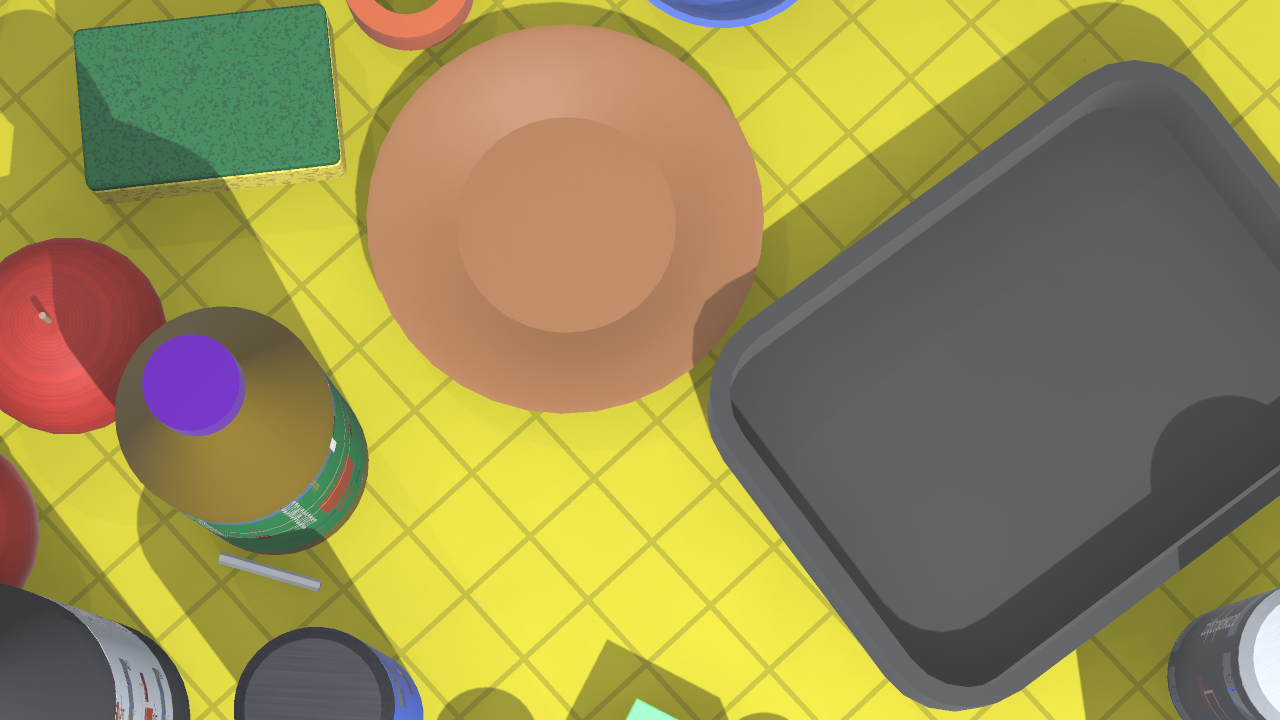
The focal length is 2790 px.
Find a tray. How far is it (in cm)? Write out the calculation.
Position in the image: (1023, 388)
Edge pixels: (911, 203), (1183, 567)
Size in pixels = sqrt((1183 - 911)^2 + (567 - 203)^2) = 454 px
Physical size: about 16.6 cm
Distance = focal length * physical size / size in pixels = 2790 * 16.6 / 454 = 102.0 cm
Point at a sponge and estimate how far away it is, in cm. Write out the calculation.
Position in the image: (209, 104)
Edge pixels: (80, 118), (338, 90)
Size in pixels = sqrt((338 - 80)^2 + (118 - 90)^2) = 260 px
Physical size: about 9.7 cm
Distance = focal length * physical size / size in pixels = 2790 * 9.7 / 260 = 104.1 cm
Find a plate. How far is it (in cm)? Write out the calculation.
Position in the image: (565, 219)
Edge pixels: (389, 131), (740, 306)
Size in pixels = sqrt((740 - 389)^2 + (306 - 131)^2) = 392 px
Physical size: about 15.0 cm
Distance = focal length * physical size / size in pixels = 2790 * 15.0 / 392 = 106.8 cm
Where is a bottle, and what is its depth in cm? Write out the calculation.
Position in the image: (241, 431)
Edge pixels: (187, 516), (302, 344)
Size in pixels = sqrt((302 - 187)^2 + (516 - 344)^2) = 207 px
Physical size: about 6.8 cm
Distance = focal length * physical size / size in pixels = 2790 * 6.8 / 207 = 91.7 cm
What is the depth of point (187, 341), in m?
0.858
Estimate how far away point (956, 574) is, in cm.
105.0
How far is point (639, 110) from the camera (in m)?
1.072
